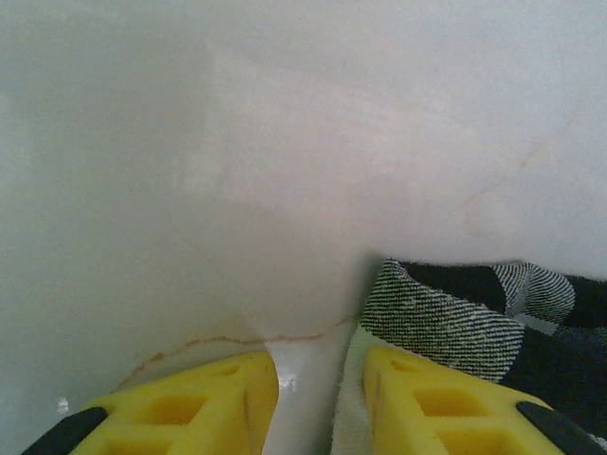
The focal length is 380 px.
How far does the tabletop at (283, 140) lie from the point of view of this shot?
7.4 centimeters
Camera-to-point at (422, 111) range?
8.5 centimeters
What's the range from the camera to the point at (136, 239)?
6.8 centimeters
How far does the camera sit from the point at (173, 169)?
6.7 centimeters
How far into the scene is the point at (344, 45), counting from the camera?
7.3 centimeters
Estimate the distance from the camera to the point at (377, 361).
8.2 centimeters
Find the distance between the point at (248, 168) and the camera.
7.3 centimeters
